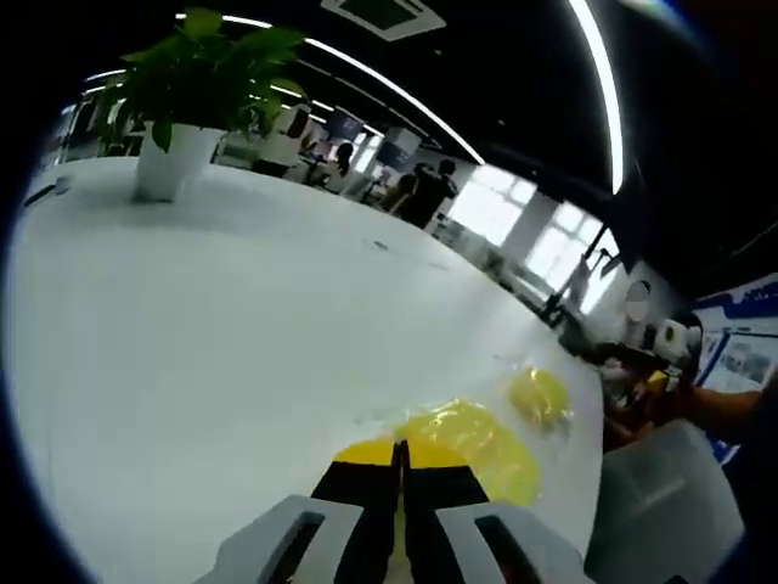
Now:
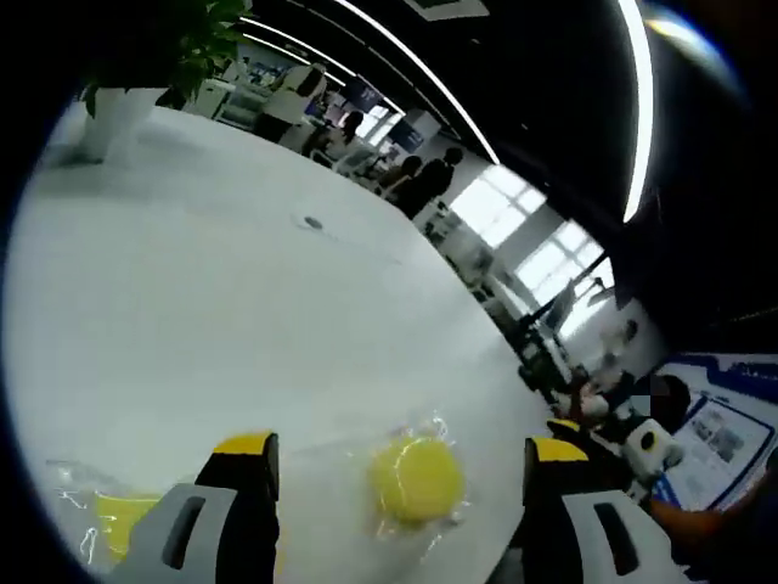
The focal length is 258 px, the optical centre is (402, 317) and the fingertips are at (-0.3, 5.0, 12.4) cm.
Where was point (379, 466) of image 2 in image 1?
[523, 385]
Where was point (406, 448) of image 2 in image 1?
[534, 368]
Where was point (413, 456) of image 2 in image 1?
[540, 372]
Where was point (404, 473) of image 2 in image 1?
[542, 387]
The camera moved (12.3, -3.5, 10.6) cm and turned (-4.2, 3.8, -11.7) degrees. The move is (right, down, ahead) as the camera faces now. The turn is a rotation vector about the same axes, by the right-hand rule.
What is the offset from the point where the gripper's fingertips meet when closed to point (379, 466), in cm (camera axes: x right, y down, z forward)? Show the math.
In image 1: (523, 385)
Lens distortion: too large to triangulate
Depth ≈ 17.9 cm
Right of the camera ≈ -1.8 cm
Down from the camera ≈ 11.8 cm
From the fingertips = (right, down, depth) − fingertips = (-1.8, 11.8, 17.9) − (-0.3, 5.0, 12.4) = (-1.5, 6.8, 5.5) cm
Would closing now pinch that exact spot? no
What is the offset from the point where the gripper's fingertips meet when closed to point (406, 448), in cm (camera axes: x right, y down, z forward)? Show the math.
In image 1: (534, 368)
Lens distortion: too large to triangulate
Depth ≈ 18.9 cm
Right of the camera ≈ 0.3 cm
Down from the camera ≈ 10.6 cm
From the fingertips = (right, down, depth) − fingertips = (0.3, 10.6, 18.9) − (-0.3, 5.0, 12.4) = (0.6, 5.6, 6.5) cm
Would closing now pinch that exact spot? no
